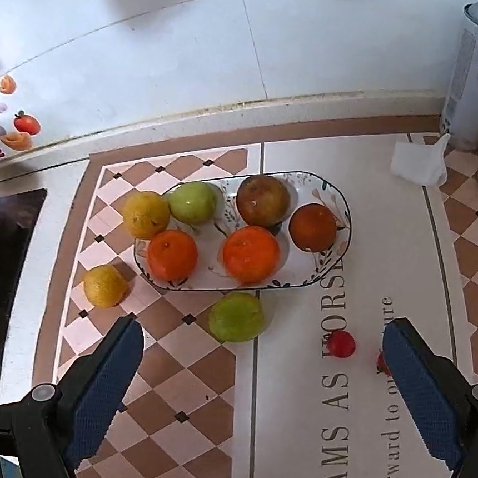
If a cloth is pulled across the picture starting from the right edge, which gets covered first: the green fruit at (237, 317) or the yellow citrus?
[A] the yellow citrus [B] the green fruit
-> [B]
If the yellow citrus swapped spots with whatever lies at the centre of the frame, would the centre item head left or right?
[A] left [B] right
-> [A]
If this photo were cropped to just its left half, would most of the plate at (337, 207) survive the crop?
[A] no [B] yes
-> [A]
